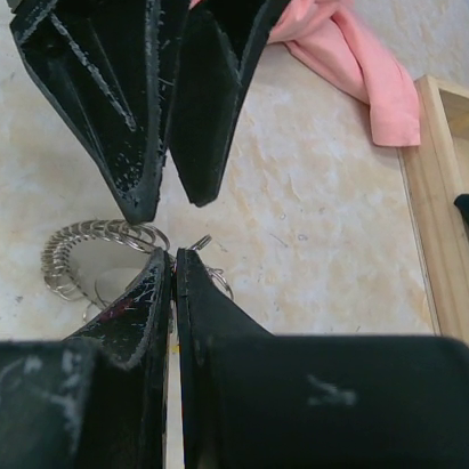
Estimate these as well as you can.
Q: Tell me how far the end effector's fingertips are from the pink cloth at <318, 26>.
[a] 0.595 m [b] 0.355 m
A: [b] 0.355 m
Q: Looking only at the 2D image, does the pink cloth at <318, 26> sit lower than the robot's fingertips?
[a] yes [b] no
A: [b] no
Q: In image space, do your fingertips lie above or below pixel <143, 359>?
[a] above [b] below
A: [a] above
